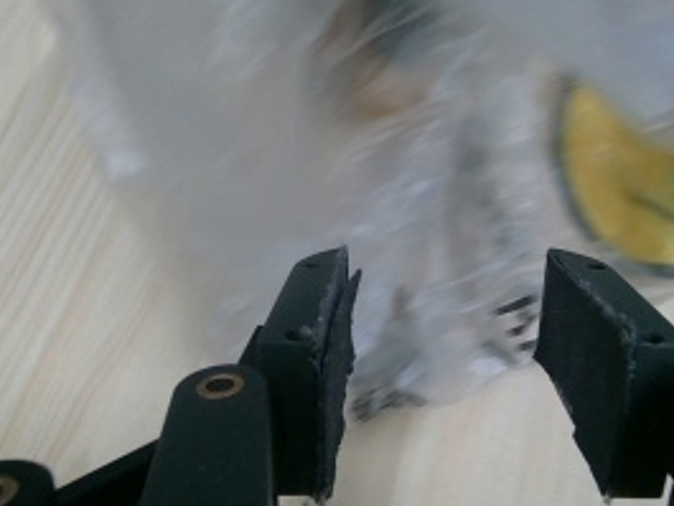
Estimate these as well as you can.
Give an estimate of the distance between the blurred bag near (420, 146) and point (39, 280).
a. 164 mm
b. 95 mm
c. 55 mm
a
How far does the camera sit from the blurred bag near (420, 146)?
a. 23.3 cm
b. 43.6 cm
a
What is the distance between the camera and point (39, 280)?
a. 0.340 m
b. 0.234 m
b
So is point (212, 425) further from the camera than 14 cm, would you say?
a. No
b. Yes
a
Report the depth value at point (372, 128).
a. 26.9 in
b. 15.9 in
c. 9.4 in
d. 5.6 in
c
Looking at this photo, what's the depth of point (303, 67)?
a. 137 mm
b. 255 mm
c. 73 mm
b
